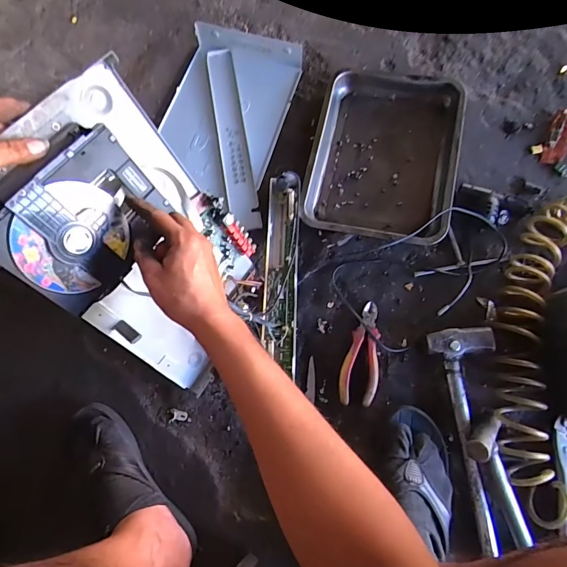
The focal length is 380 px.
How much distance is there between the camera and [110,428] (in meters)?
0.60

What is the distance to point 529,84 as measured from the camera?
2.586ft

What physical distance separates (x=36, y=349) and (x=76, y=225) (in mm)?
380

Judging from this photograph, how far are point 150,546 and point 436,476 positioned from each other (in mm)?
403

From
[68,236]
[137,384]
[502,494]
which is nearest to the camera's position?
[68,236]

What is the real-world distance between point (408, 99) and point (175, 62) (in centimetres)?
50.2

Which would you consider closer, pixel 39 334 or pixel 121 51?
pixel 39 334

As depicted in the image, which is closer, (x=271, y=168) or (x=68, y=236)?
(x=68, y=236)

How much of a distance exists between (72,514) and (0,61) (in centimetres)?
91.9

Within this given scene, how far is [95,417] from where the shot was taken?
0.60 meters

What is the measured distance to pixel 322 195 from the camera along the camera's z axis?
73.7 cm

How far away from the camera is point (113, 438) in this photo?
1.924 feet

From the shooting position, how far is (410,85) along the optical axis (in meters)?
0.75

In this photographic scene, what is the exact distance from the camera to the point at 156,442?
2.054 feet

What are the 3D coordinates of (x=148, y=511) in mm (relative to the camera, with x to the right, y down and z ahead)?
(-183, 310, 517)

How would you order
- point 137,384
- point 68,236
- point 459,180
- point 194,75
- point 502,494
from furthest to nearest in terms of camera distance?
point 194,75
point 459,180
point 137,384
point 502,494
point 68,236

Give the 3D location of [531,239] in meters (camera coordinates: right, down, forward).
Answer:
(0.447, -0.080, 0.689)

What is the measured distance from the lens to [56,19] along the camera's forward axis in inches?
34.01

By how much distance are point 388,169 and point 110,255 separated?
533 millimetres

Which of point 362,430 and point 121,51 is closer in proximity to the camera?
point 362,430

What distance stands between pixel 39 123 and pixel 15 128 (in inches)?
0.92

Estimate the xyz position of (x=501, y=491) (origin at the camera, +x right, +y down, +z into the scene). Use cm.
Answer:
(32.1, 30.6, 56.1)

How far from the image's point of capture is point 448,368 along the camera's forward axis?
2.042 feet
